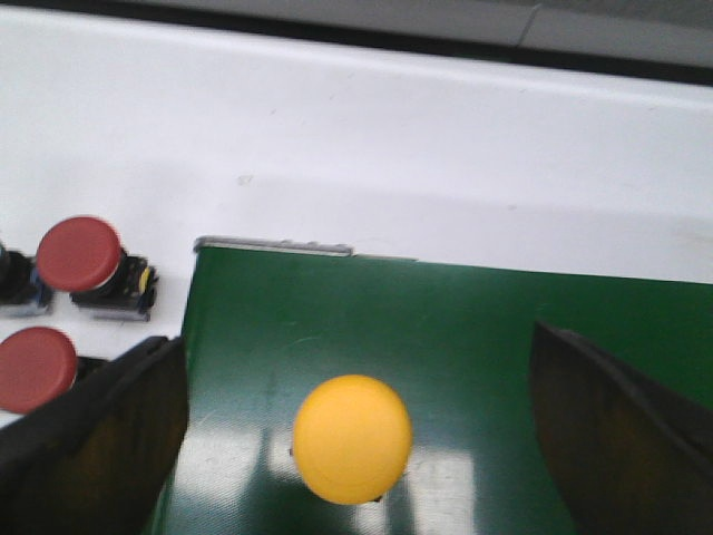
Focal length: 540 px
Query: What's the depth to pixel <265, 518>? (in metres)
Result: Roughly 0.227 m.
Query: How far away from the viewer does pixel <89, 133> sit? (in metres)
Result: Roughly 0.367 m.
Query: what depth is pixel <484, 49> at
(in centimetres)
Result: Roughly 40.9 cm.
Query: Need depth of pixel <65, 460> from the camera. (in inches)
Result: Roughly 2.7 in.
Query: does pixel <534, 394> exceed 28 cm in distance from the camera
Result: Nope.
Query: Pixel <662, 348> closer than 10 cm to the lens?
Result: Nope.
